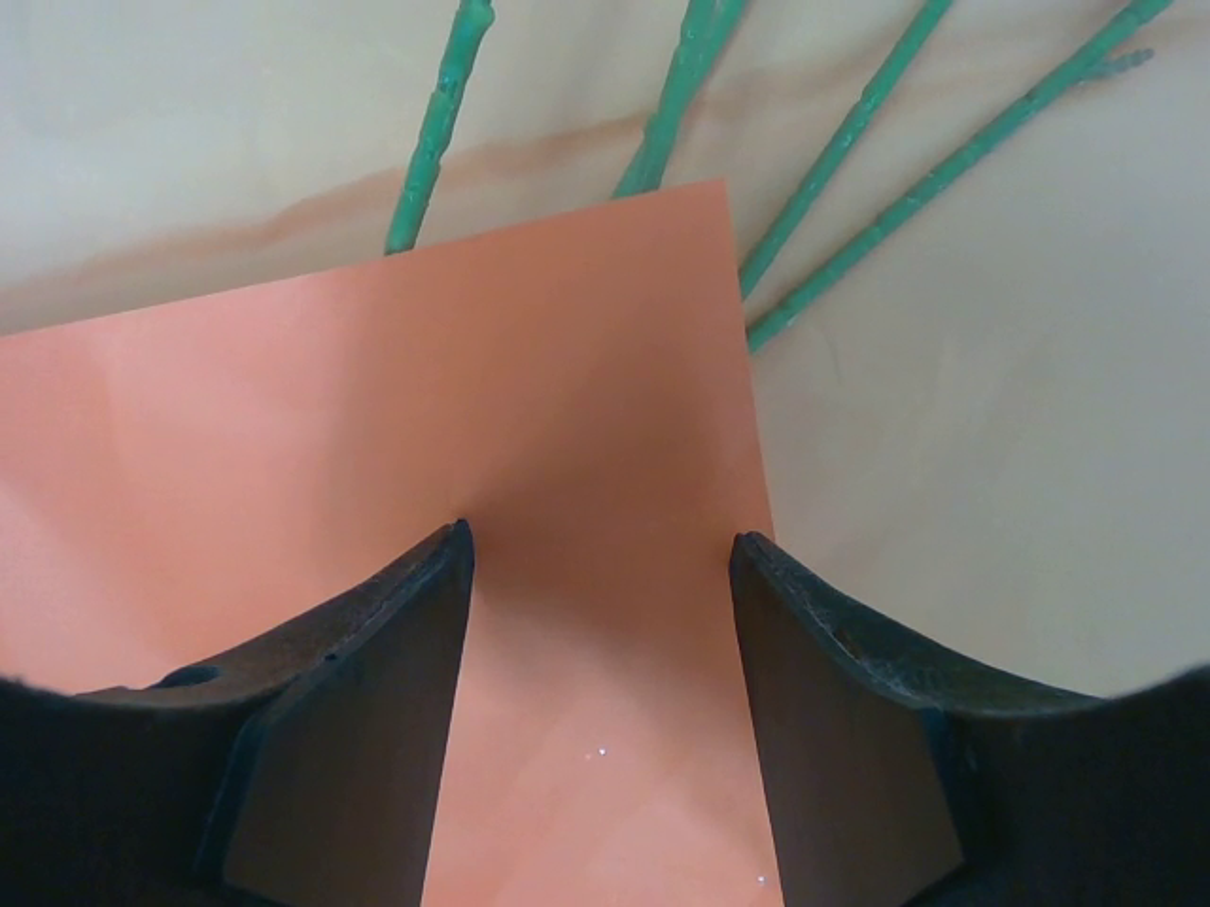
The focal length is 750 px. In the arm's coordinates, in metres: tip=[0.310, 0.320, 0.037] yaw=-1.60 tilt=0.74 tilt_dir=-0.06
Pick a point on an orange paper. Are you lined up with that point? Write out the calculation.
Orange paper: at (220, 458)
Spot straight below the gripper: (599, 534)
Error right in the image ~ -0.081 m
Error up in the image ~ 0.016 m
Image right, in the arm's axes = (cos(yaw), sin(yaw)) = (cos(-1.60), sin(-1.60)) = (-0.029, -1.000)
Image up, in the arm's axes = (-sin(yaw), cos(yaw)) = (1.000, -0.029)
Move = error right * image right + error up * image up = -0.081 * (-0.029, -1.000) + 0.016 * (1.000, -0.029) = (0.018, 0.081) m
New position = tip + move = (0.310, 0.320) + (0.018, 0.081) = (0.328, 0.401) m
Distance to move = sqrt(0.018**2 + 0.081**2) = 0.083 m
Lined up (within 0.02 m)? 0.083 >= 0.02, so no
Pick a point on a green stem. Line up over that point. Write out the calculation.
Green stem: at (1069, 74)
Spot straight below the gripper: (599, 534)
Error right in the image ~ 0.101 m
Error up in the image ~ 0.099 m
Image right, in the arm's axes = (cos(yaw), sin(yaw)) = (cos(-1.60), sin(-1.60)) = (-0.029, -1.000)
Image up, in the arm's axes = (-sin(yaw), cos(yaw)) = (1.000, -0.029)
Move = error right * image right + error up * image up = 0.101 * (-0.029, -1.000) + 0.099 * (1.000, -0.029) = (0.096, -0.104) m
New position = tip + move = (0.310, 0.320) + (0.096, -0.104) = (0.406, 0.216) m
Distance to move = sqrt(0.096**2 + (-0.104)**2) = 0.142 m
Lined up to begin with (within 0.02 m)? 0.142 >= 0.02, so no
